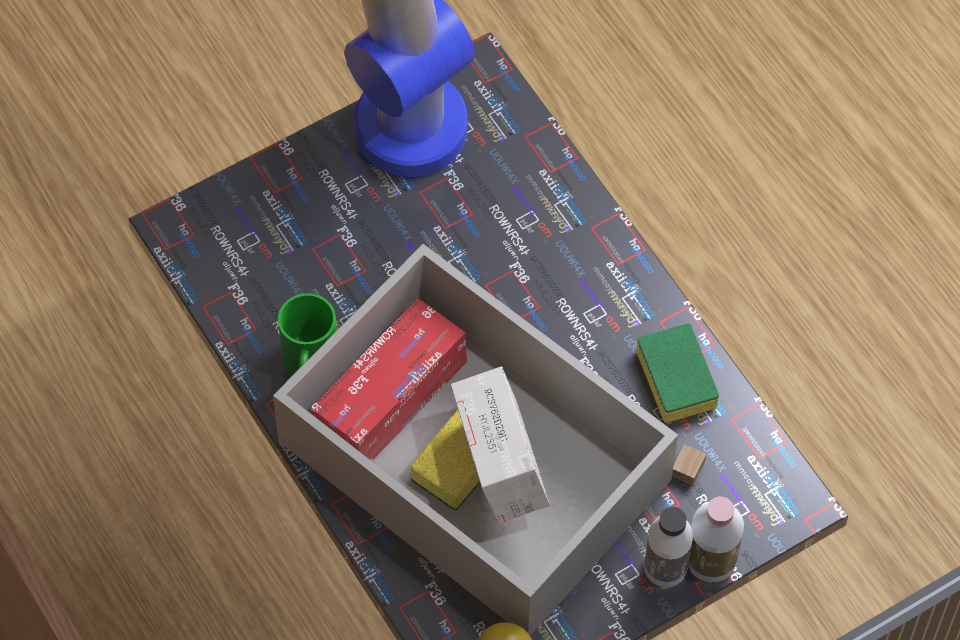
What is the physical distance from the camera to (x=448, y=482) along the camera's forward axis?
3.492m

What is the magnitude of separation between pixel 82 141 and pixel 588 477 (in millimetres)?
1456

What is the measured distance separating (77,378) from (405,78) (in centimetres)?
114.9

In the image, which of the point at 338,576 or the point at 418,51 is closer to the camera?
the point at 418,51

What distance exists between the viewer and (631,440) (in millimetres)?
3512

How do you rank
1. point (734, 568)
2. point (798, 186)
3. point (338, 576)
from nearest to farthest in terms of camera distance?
point (734, 568), point (338, 576), point (798, 186)

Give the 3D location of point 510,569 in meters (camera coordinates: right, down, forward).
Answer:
(0.035, 0.285, 3.484)

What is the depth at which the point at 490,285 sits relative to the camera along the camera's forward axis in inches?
144.12

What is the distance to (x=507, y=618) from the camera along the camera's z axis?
344.8 cm

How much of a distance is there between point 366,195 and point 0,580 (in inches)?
29.88

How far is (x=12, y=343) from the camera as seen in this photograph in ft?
14.899

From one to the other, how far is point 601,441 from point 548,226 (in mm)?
296

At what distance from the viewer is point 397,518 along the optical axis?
3463 millimetres

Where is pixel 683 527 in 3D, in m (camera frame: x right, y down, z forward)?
(0.225, 0.229, 3.368)

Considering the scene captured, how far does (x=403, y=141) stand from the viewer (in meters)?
3.710

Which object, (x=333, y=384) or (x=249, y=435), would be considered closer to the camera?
(x=333, y=384)

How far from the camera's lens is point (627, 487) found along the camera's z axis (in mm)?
3405
